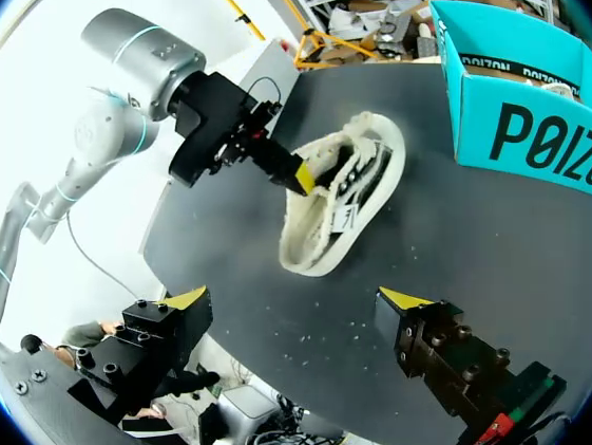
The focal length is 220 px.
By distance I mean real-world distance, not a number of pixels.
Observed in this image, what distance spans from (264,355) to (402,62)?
64.5 centimetres

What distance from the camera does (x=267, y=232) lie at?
382mm

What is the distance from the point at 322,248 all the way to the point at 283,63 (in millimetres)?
496

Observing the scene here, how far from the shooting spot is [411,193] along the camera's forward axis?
10.97 inches

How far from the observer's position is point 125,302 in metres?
1.29

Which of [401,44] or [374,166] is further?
[401,44]

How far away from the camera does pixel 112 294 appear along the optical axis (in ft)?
3.93

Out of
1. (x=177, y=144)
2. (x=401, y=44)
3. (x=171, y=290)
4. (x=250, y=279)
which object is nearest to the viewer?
(x=250, y=279)

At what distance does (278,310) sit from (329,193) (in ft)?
0.63

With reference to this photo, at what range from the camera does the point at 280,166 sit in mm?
240

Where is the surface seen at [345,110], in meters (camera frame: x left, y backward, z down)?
(-0.099, -0.398, -0.223)

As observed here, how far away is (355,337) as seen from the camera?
9.78 inches

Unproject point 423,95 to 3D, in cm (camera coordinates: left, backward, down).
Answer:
(-23.9, -31.7, -23.4)

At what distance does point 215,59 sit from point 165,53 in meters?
1.85

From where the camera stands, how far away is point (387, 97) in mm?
357

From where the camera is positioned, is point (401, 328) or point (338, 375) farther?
point (338, 375)

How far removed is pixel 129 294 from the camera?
1321mm

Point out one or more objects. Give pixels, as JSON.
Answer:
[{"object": "teal shoebox", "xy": [531, 144]}]
